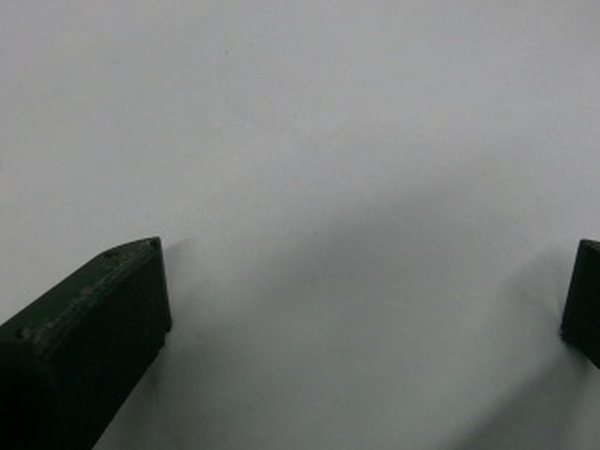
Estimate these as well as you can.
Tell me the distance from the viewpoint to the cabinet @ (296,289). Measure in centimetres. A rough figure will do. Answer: I don't see a cabinet.
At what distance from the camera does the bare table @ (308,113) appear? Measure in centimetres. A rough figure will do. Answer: ~13 cm
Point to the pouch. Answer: I can't tell, because I don't see any pouch.
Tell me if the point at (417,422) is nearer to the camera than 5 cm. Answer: nope
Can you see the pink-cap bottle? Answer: nope
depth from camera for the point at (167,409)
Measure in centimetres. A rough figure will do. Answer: ~9 cm
